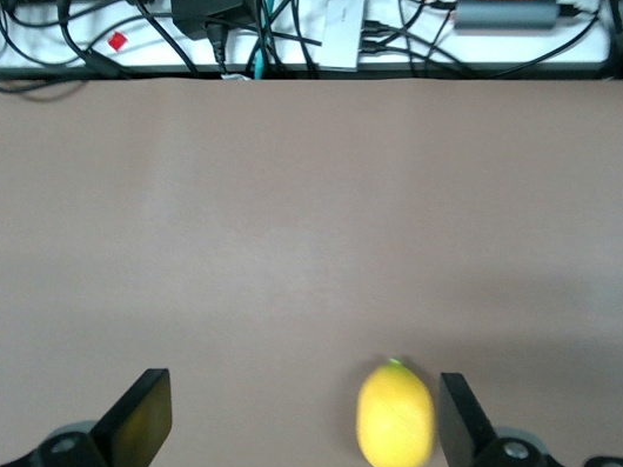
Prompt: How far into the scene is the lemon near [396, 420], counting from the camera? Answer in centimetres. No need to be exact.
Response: Looks like 36 centimetres.

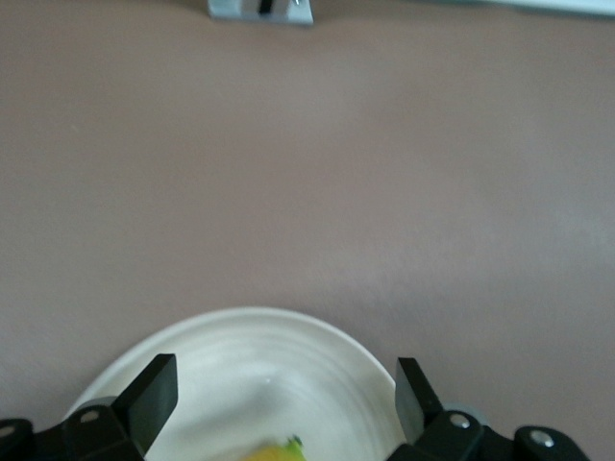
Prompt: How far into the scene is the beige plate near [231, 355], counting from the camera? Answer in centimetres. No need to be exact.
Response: Looks like 21 centimetres.

